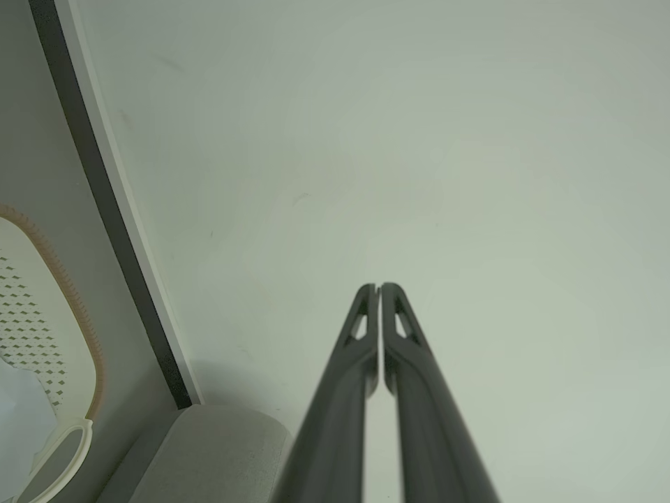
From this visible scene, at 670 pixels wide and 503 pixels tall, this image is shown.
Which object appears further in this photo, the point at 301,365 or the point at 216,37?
the point at 301,365

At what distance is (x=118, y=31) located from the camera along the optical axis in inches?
20.74

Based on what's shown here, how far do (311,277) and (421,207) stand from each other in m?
0.250

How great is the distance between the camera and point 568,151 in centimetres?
51.9

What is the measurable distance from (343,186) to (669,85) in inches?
20.94

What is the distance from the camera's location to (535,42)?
463mm

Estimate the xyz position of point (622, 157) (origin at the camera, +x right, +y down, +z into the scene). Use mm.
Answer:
(476, -158, 511)

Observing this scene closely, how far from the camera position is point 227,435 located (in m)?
0.656

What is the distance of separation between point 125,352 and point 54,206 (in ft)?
1.022

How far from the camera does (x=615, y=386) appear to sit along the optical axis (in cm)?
71.4

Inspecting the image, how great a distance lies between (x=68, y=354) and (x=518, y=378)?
2.735 feet

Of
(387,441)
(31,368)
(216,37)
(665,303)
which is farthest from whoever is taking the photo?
(387,441)

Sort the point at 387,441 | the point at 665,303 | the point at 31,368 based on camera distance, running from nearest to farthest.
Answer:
1. the point at 31,368
2. the point at 665,303
3. the point at 387,441

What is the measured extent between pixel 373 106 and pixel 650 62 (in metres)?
0.420

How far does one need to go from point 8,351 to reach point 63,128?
350 mm

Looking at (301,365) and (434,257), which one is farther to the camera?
(301,365)

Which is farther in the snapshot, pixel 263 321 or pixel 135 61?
pixel 263 321

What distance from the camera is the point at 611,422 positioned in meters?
0.763

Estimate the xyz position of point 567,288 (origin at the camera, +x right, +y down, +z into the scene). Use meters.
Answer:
(0.464, 0.074, 0.624)

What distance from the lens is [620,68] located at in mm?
459

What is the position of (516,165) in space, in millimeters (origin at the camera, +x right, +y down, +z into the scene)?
(303, -143, 540)

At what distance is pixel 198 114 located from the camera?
22.27 inches

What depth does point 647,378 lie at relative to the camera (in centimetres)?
69.2
